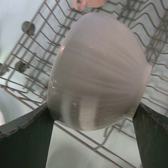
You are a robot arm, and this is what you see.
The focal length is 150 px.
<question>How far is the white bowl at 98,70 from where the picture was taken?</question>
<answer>105 mm from the camera.</answer>
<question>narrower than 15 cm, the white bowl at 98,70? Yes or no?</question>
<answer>yes</answer>
